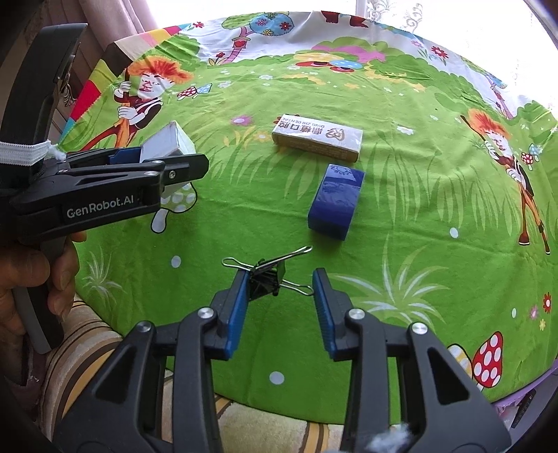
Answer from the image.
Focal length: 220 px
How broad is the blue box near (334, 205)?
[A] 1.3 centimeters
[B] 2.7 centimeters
[B] 2.7 centimeters
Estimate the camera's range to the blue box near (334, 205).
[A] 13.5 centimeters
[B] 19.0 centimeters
[A] 13.5 centimeters
